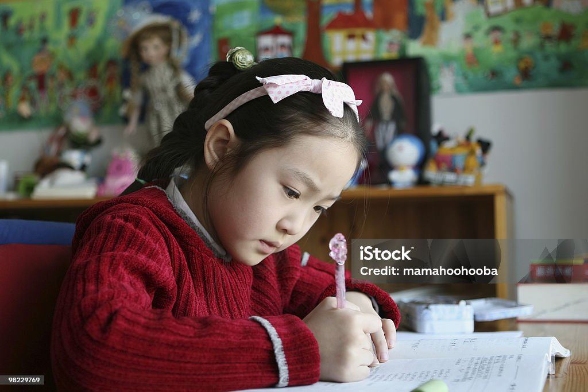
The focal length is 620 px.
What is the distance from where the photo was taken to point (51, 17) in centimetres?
229

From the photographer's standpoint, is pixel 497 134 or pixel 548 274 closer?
pixel 548 274

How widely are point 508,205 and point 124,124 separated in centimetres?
131

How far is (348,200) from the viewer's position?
1.70 m

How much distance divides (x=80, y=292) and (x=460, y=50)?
1.59m

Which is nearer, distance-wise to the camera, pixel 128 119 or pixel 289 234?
pixel 289 234

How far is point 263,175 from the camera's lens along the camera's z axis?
2.27ft

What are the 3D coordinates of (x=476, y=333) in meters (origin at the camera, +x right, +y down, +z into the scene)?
(0.27, 0.21, 0.94)

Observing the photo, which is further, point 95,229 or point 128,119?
point 128,119

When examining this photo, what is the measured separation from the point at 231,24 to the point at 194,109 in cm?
129

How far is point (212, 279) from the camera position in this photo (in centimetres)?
74

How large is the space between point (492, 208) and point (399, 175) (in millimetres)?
282

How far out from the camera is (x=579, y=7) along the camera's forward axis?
1.79m

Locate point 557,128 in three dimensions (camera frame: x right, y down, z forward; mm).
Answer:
(767, -197, 1812)

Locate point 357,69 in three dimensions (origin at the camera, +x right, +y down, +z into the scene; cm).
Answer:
(19, -39, 189)

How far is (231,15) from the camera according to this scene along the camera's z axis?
2.08 meters

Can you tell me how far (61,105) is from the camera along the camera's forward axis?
7.39 ft

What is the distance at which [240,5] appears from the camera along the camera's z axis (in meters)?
2.06

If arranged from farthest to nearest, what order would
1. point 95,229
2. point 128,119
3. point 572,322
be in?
1. point 128,119
2. point 572,322
3. point 95,229

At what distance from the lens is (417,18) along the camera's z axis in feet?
6.27

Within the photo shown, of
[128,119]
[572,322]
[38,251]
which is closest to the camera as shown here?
[38,251]

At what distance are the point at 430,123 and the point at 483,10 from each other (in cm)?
38

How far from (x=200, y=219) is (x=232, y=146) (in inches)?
4.0
